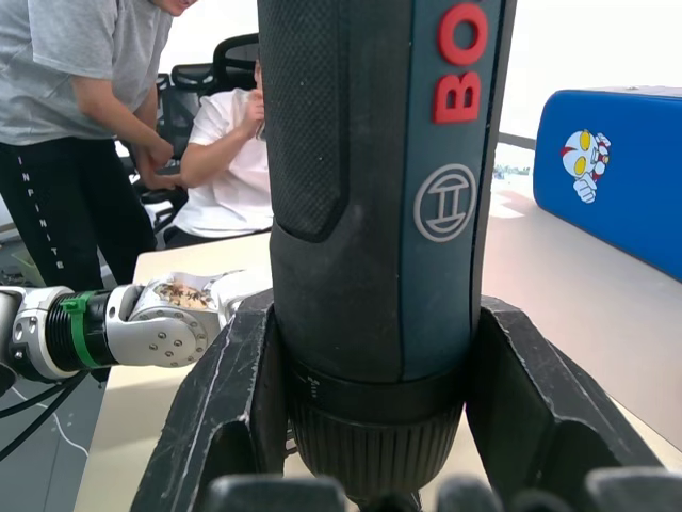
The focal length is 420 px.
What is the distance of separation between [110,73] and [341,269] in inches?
44.24

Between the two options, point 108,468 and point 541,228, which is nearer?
point 108,468

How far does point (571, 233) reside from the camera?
23.85 inches

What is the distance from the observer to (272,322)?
0.245 feet

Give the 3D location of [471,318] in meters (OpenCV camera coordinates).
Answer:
(0.022, 0.011, 0.071)

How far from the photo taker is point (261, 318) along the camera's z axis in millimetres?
74

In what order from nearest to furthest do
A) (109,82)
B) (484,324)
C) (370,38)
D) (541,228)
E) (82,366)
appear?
(370,38) < (484,324) < (82,366) < (541,228) < (109,82)

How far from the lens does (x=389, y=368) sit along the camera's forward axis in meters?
0.066

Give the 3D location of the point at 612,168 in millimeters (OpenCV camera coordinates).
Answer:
(351, -111, 539)

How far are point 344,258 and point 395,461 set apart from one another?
0.041 metres

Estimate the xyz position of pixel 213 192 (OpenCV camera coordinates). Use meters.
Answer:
(-0.401, -0.188, 1.292)

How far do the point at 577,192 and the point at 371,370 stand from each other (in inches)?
25.46

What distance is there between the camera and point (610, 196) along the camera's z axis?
0.548 meters

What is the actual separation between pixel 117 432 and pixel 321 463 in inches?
12.50

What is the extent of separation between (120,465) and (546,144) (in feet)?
2.252

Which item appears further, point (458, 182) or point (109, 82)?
point (109, 82)

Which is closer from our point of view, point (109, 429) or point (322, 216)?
point (322, 216)

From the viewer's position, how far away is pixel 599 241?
1.888 feet

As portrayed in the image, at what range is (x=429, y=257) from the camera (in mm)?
60

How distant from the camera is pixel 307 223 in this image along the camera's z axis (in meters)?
0.062

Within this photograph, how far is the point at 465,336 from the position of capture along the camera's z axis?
71mm

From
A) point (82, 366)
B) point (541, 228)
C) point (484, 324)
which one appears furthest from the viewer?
point (541, 228)

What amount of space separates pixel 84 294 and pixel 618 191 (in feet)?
1.970
